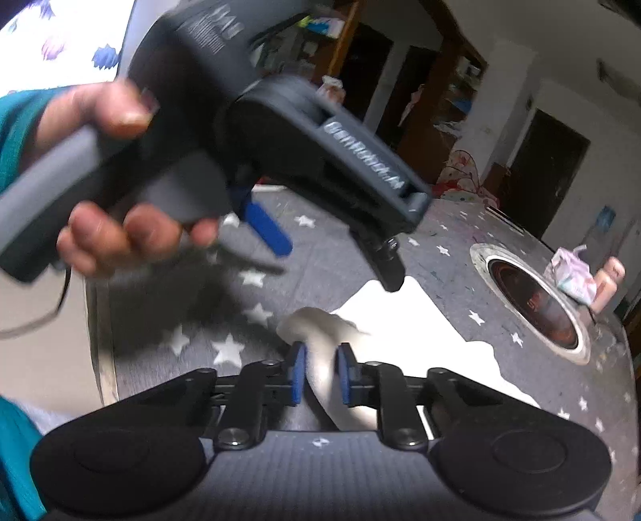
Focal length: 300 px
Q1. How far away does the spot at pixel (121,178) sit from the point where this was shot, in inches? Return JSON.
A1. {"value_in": 3.8}

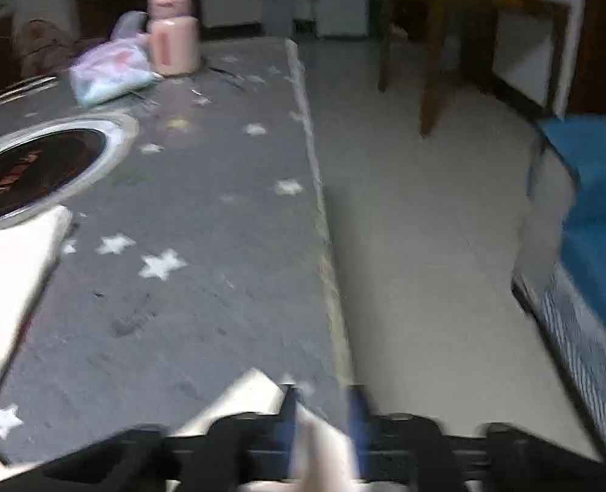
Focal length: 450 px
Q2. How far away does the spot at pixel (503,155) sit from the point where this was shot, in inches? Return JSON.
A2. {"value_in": 77.8}

